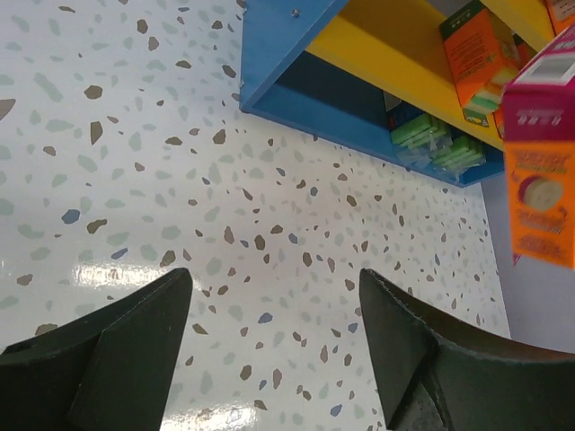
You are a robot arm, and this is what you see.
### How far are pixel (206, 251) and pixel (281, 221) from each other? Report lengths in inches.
The distance is about 4 in.

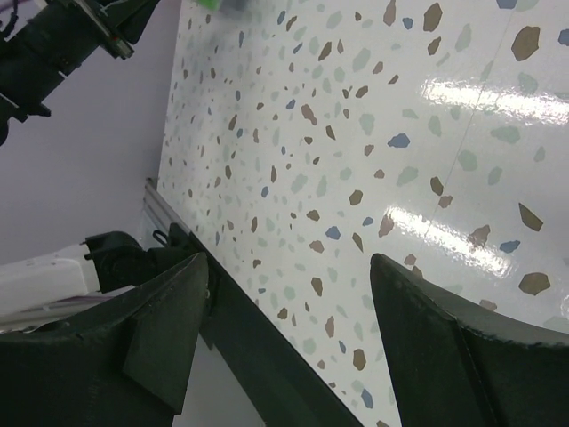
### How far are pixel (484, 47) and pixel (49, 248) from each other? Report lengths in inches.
The distance is about 32 in.

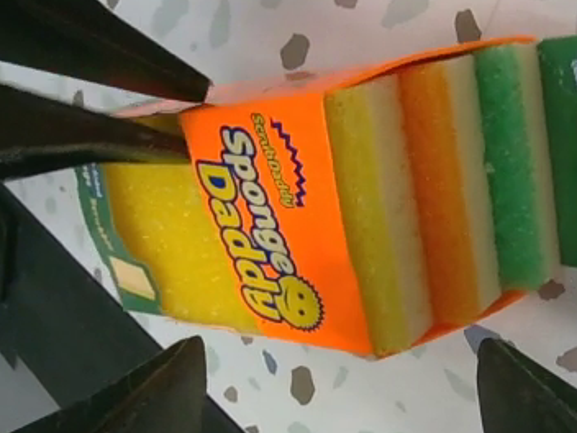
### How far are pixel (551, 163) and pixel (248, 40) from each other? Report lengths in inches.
The distance is about 6 in.

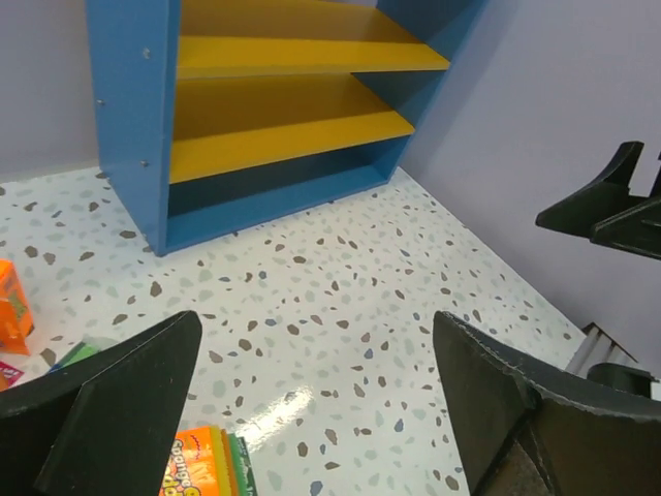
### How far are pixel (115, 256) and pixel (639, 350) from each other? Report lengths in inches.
The distance is about 36 in.

